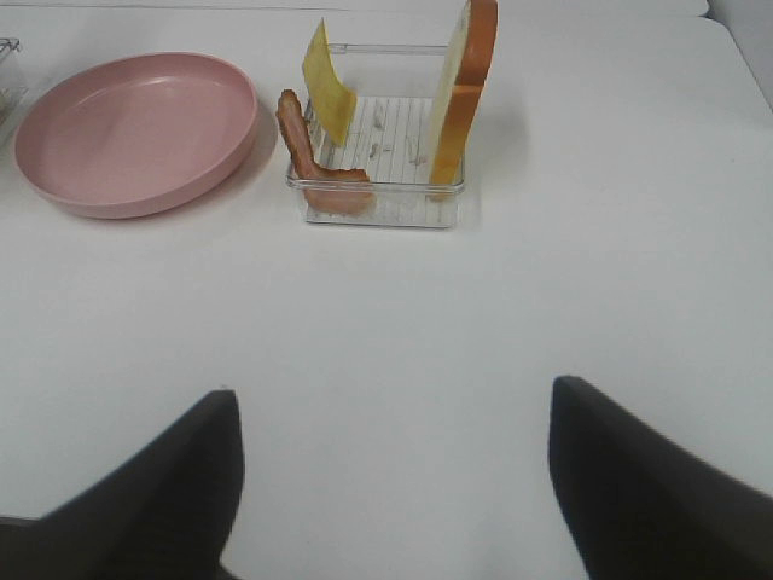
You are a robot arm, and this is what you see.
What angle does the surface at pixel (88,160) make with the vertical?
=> 89 deg
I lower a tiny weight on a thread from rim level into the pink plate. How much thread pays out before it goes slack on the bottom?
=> 0.9 inches
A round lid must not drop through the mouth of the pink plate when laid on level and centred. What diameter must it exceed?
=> 7.7 inches
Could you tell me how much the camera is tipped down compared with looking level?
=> 53 deg
